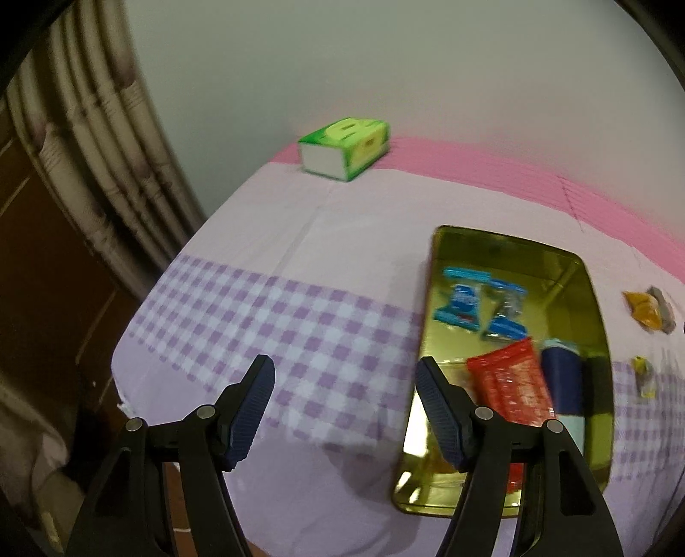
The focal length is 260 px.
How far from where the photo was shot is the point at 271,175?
1.360 ft

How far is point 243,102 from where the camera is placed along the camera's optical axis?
0.486 meters

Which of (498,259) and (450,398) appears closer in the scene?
(450,398)

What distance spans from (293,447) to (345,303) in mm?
133

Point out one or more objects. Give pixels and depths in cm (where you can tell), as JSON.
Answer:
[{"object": "red packet", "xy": [510, 386], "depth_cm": 15.0}, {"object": "tablecloth", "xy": [274, 326], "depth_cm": 23.7}, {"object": "gold tin", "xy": [574, 274]}]

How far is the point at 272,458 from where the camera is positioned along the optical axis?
0.549ft

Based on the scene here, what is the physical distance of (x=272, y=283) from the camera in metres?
0.267

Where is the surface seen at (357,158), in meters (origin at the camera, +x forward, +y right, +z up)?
(0.356, 0.021, 0.193)

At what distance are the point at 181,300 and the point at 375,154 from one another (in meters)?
0.358

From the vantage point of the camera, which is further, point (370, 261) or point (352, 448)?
point (370, 261)

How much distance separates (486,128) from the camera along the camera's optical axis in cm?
37.1

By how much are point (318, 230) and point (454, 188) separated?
0.689 feet

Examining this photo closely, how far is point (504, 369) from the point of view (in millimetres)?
160

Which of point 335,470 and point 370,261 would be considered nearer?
point 335,470

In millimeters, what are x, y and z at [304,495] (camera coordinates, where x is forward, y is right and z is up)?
(148, -28, -150)

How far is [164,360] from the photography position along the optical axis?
22.5 centimetres

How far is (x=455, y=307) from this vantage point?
20.9cm

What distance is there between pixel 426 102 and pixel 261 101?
36.8cm
